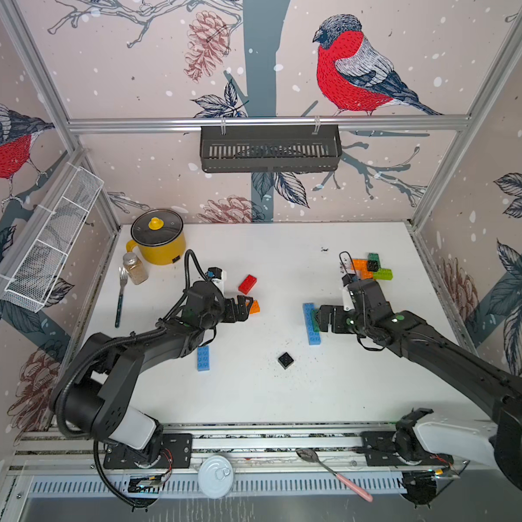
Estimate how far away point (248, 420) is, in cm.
79.5
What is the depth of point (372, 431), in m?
0.769
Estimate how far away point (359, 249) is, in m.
1.158
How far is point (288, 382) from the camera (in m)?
0.855
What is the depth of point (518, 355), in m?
0.783
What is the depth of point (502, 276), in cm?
81.8
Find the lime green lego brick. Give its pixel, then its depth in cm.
(382, 274), 103.3 cm
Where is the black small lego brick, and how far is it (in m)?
(285, 360), 0.870 m
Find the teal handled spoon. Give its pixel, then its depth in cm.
(123, 275), 107.4 cm
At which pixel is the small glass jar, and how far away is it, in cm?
(137, 273), 102.0 cm
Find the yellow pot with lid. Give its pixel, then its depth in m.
(157, 235), 1.111 m
